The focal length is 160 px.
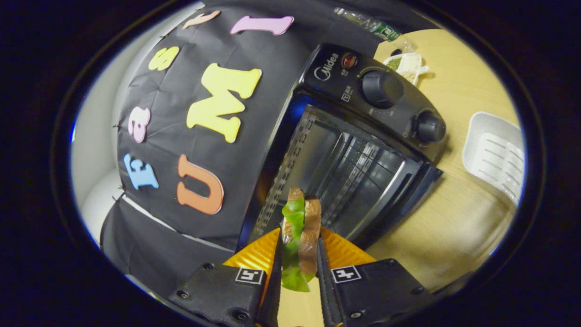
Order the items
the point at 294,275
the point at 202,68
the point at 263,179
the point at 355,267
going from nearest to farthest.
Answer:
the point at 355,267, the point at 294,275, the point at 263,179, the point at 202,68

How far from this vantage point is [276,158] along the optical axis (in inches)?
5.29

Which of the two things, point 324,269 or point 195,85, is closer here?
point 324,269

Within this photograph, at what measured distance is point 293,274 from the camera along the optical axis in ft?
0.31

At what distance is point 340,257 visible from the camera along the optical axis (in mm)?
78

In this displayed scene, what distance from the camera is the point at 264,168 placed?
0.14 m

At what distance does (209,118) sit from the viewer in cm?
55.8

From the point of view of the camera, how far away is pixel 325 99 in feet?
0.33

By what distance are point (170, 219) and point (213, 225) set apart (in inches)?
11.74

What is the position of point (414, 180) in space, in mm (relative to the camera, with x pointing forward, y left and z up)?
(136, -145, -22)

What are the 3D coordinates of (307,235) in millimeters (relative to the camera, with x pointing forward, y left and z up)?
(108, -13, -64)

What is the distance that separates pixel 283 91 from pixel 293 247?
56.5 centimetres

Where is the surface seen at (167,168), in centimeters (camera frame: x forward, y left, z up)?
(60.3, 63.6, -2.0)

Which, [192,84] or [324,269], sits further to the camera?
[192,84]

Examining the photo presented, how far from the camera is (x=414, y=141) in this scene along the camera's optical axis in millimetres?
111

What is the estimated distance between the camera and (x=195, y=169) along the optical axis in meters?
0.61

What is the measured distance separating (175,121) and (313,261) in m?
0.81

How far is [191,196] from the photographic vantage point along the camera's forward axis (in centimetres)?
62.1

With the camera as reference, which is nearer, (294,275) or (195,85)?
(294,275)

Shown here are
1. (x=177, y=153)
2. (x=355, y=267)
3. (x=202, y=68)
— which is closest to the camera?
(x=355, y=267)

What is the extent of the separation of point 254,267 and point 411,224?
0.670 ft

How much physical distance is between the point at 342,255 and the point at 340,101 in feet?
0.40

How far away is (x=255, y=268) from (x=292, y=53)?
0.68 m
